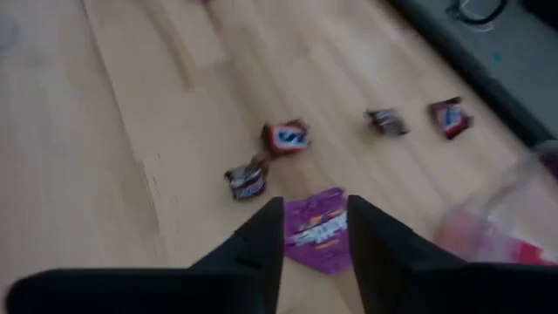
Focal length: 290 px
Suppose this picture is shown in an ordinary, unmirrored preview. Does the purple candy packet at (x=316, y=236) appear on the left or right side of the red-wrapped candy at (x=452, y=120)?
left
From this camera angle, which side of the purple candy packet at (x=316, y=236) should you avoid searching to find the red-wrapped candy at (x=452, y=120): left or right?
left
